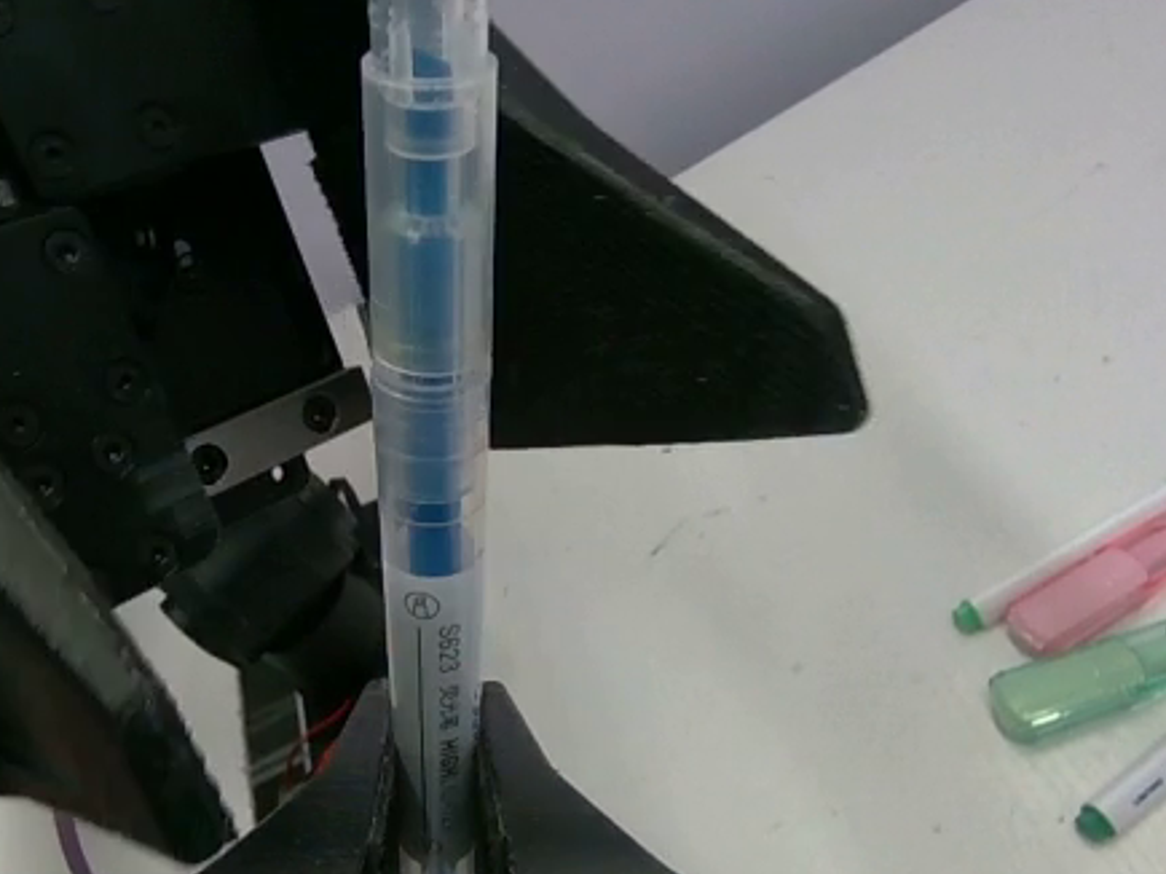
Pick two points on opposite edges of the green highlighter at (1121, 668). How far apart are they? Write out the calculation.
True size ≈ 2.6 cm
Edges: (1110, 636), (1134, 707)
Size in pixels = √((1134 − 1110)² + (707 − 636)²) = 75 px
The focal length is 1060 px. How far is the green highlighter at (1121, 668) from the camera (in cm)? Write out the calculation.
Distance from the camera = focal length × true size / size in pixels = 1060 × 2.6 / 75 = 36.7 cm
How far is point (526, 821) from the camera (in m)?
0.10
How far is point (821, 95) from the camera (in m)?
0.64
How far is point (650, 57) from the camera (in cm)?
65.2
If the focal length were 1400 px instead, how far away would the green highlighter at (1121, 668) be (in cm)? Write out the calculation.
Distance from the camera = focal length × true size / size in pixels = 1400 × 2.6 / 75 = 48.5 cm
